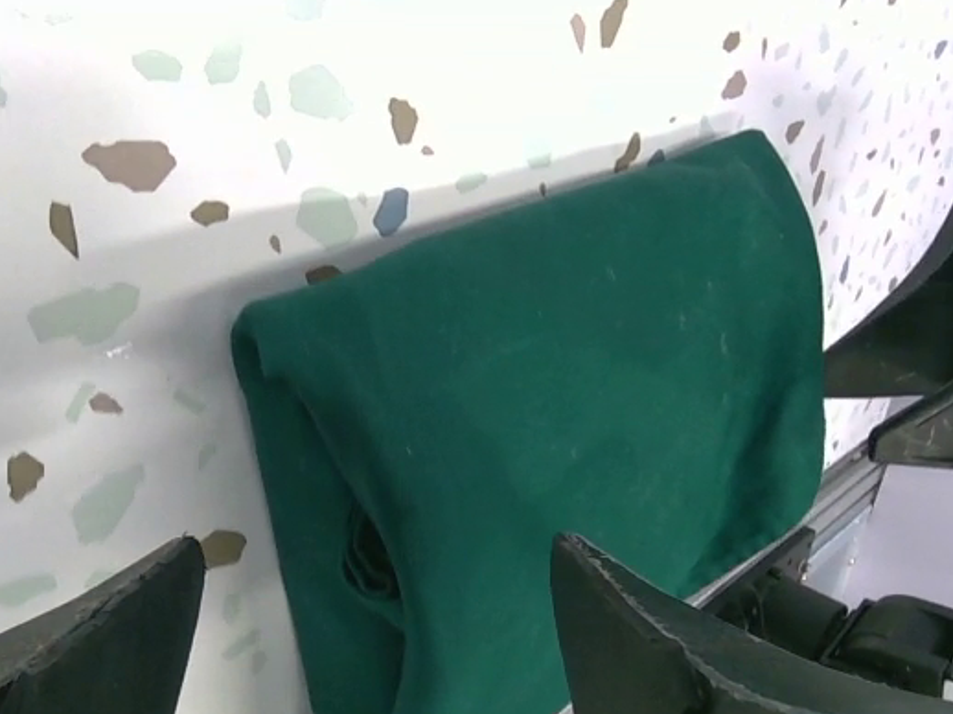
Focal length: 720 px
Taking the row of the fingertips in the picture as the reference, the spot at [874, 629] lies below it.
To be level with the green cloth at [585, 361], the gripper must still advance 83 mm.
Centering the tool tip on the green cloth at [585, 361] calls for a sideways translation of 62 mm right.
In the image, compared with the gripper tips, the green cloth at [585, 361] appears higher.
